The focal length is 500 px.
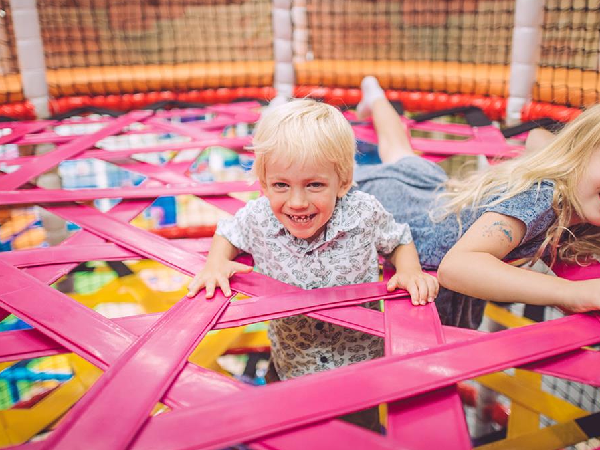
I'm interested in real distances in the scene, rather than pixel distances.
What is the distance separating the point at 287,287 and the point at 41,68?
181cm

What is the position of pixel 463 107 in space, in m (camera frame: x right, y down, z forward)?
(0.61, -0.44, 1.83)

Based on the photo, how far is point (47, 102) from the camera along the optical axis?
2.11 metres

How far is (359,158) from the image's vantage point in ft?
5.73

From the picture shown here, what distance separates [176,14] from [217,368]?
273 cm

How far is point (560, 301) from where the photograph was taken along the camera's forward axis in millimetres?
709

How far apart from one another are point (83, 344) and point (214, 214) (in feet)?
8.54

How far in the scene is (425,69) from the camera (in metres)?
2.20

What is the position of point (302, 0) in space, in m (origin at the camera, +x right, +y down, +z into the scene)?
(0.01, -1.25, 2.76)

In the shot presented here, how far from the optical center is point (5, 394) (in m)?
1.99

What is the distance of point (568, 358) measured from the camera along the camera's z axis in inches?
24.5

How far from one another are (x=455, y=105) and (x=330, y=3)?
165cm

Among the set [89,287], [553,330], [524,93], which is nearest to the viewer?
[553,330]

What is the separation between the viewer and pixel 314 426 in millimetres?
504

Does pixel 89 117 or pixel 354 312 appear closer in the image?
pixel 354 312

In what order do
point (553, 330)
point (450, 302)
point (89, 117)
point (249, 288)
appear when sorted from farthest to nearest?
1. point (89, 117)
2. point (450, 302)
3. point (249, 288)
4. point (553, 330)

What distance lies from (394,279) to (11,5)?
6.53 ft

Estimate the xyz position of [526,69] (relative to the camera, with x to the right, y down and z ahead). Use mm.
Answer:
(806, -553, 1741)

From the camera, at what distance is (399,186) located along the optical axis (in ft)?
4.17

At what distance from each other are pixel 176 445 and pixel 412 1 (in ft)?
10.9

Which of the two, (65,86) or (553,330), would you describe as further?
(65,86)

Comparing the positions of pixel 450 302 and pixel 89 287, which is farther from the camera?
pixel 89 287

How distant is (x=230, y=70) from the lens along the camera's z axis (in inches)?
93.7
